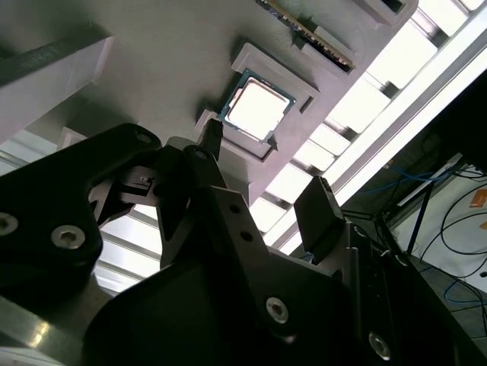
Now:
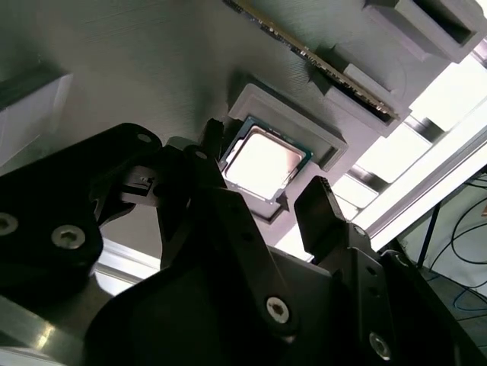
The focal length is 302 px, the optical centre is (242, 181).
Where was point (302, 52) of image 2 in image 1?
[284, 17]
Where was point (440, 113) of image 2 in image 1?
[396, 73]
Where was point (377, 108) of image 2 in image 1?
[340, 60]
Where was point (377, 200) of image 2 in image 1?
[350, 149]
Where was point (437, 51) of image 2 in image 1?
[381, 19]
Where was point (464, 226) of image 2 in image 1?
[453, 217]
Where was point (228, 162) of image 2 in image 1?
[230, 107]
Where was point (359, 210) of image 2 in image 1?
[335, 157]
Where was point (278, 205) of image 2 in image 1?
[269, 146]
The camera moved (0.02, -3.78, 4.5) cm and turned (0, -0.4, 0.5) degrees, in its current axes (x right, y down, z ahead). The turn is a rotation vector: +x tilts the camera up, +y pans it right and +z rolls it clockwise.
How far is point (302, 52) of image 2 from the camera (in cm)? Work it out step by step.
Match in image 1: (284, 17)
Lens distortion: small
Corrected for the turn = (284, 17) rotated by (0, 0.4, -0.5) degrees = (285, 16)
Shift in y = 16 − 52 = -36 px
Pixels from centre = 16 − 181 = -165 px
Depth = (focal length × move down − pixels from centre × move ahead) / shift = (302 × (-3.78) − (-165) × 4.5) / (-36) = (-1141.56 − (-742.5)) / (-36) = -399.06 / (-36) = 11.1 cm
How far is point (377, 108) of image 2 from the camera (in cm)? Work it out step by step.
Match in image 1: (340, 60)
Lens distortion: small
Corrected for the turn = (340, 60) rotated by (0, 0.4, -0.5) degrees = (341, 59)
Shift in y = 59 − 108 = -49 px
Pixels from centre = 59 − 181 = -122 px
Depth = (focal length × move down − pixels from centre × move ahead) / shift = (302 × (-3.78) − (-122) × 4.5) / (-49) = (-1141.56 − (-549)) / (-49) = -592.56 / (-49) = 12.1 cm
